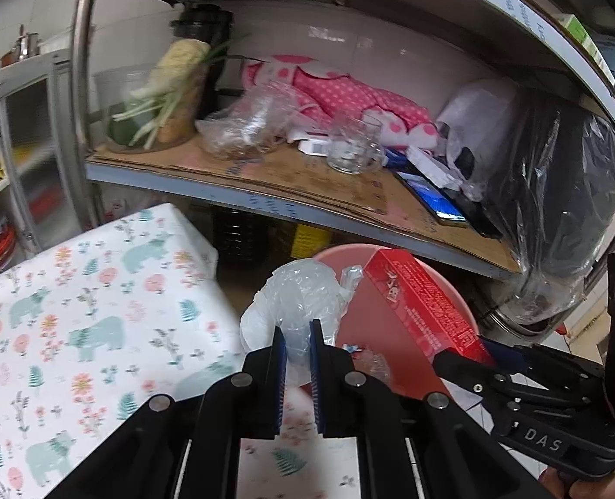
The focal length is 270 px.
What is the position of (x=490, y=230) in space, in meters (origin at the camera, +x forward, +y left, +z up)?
(0.403, -0.332, 0.038)

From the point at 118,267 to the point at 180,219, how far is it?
0.110 m

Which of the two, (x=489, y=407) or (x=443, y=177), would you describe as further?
(x=443, y=177)

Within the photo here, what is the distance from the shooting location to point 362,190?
1.278ft

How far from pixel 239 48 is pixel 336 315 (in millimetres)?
698

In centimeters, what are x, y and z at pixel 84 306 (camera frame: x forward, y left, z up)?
(19.3, 22.1, -5.5)

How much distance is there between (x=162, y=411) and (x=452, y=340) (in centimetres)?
16.6

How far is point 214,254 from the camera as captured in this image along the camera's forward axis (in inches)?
16.72

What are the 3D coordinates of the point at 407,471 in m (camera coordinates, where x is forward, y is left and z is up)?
(0.041, -0.023, -0.049)

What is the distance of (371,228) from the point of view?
1.211ft

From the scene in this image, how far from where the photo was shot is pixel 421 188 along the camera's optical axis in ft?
1.446

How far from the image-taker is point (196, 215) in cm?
77.5

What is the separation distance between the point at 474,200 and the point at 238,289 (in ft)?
2.080

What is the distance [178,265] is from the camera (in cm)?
25.5

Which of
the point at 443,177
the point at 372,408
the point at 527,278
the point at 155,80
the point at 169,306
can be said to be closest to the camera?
the point at 372,408

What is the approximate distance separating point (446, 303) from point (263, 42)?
68.5 cm

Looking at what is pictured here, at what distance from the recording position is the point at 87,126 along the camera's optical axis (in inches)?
12.73

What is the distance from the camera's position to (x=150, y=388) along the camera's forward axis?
0.163 meters

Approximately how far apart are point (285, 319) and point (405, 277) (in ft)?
0.375

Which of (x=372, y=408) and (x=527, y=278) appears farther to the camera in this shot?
(x=527, y=278)

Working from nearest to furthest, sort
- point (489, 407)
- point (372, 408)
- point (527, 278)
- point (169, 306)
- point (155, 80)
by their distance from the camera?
point (372, 408) < point (489, 407) < point (169, 306) < point (155, 80) < point (527, 278)

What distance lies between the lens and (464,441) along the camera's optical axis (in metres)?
0.048
